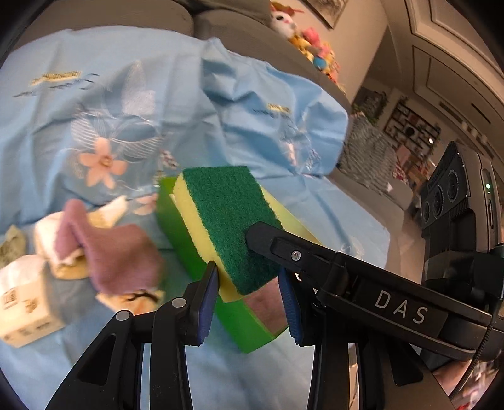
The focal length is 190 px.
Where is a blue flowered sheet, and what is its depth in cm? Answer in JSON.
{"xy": [104, 111], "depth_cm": 21.2}
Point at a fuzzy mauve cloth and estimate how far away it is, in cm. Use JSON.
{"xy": [125, 262], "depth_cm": 19.8}
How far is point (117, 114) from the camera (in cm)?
22.9
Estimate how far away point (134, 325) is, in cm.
6.0
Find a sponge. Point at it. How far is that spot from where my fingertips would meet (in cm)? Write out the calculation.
Where the fingertips would meet: at (249, 266), depth ~ 13.1 cm
Sponge: at (219, 202), depth ~ 11.3 cm
Forward = object depth - fingertip depth = 11.3 - 13.1 = -1.8 cm
Right of the fingertips ~ -1.8 cm
Down from the fingertips ~ -4.2 cm
Distance = sqrt(forward**2 + right**2 + down**2) = sqrt((-1.8)**2 + (-1.8)**2 + (-4.2)**2) = 4.9 cm
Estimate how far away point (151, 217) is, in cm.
31.4
